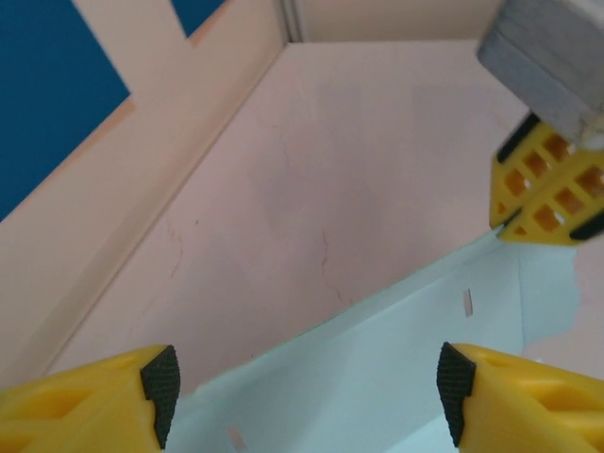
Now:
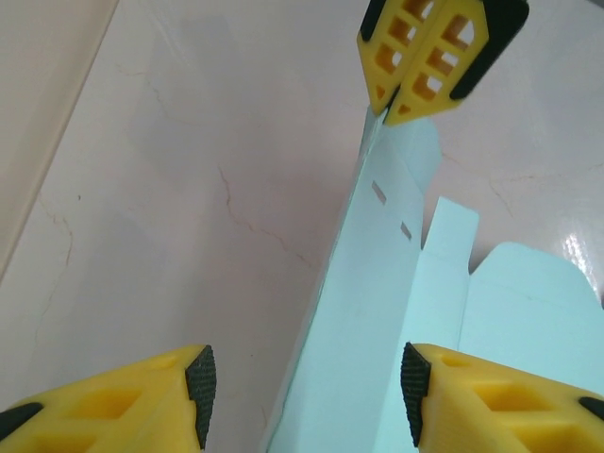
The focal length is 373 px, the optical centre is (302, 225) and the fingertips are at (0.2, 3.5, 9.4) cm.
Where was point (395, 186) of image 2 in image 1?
[491, 306]
